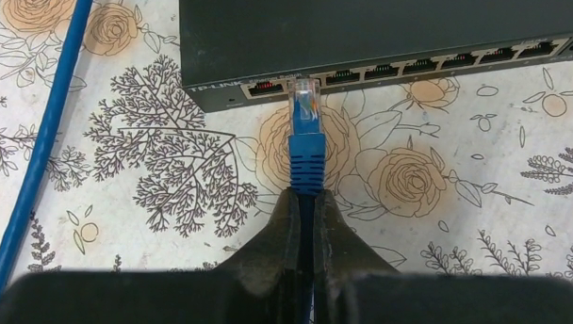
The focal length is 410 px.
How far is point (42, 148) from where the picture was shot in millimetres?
170

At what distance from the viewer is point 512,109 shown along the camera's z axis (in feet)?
0.500

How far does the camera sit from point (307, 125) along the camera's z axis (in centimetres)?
13.8

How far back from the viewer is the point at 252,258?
0.086 m

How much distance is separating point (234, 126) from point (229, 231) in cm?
4.2

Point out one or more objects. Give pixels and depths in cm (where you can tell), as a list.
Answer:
- blue cable (51, 110)
- plug (306, 108): 13.8 cm

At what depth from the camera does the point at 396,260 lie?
145 mm

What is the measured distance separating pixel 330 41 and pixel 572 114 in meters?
0.098

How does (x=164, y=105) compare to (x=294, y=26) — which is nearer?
(x=294, y=26)

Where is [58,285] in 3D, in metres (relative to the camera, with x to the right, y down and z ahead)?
(-0.019, 0.010, 0.035)

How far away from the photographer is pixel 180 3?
0.154 meters

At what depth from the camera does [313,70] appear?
14.2 centimetres

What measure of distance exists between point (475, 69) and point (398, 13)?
0.040 meters

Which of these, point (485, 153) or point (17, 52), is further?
point (17, 52)

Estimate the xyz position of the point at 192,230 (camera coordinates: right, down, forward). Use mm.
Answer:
(-35, 26, 158)

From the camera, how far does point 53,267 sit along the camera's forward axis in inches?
6.38

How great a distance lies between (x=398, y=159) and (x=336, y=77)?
39mm

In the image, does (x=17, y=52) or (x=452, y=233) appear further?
(x=17, y=52)
